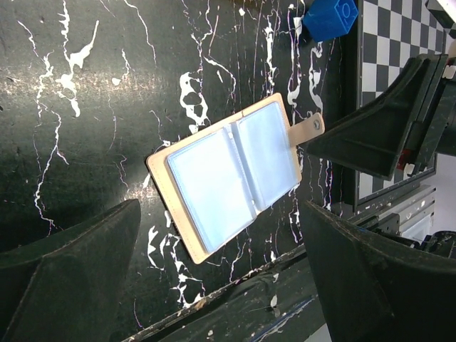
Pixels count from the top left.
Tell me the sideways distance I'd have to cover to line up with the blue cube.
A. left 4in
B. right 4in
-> B.
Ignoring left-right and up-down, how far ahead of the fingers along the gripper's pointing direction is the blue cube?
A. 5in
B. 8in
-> B.
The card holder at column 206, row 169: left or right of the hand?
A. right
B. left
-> B.
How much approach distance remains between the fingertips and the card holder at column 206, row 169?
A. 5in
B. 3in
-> B.
